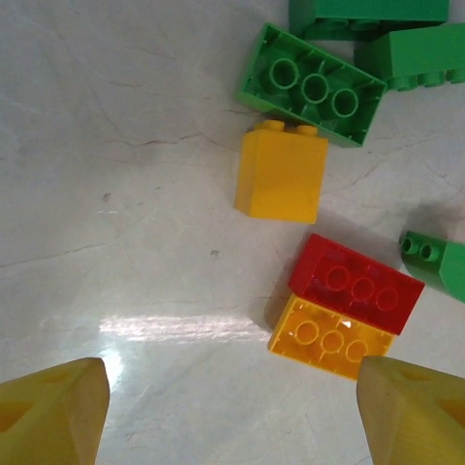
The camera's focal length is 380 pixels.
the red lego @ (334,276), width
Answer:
3.2 centimetres
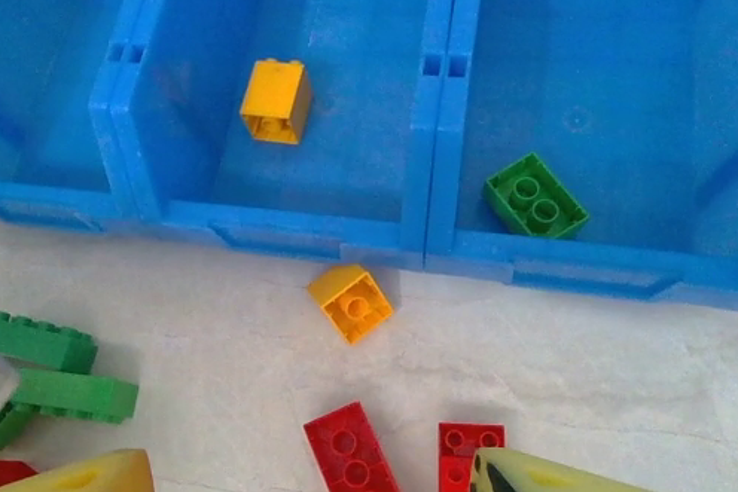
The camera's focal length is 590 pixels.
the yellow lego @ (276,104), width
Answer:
4.1 centimetres
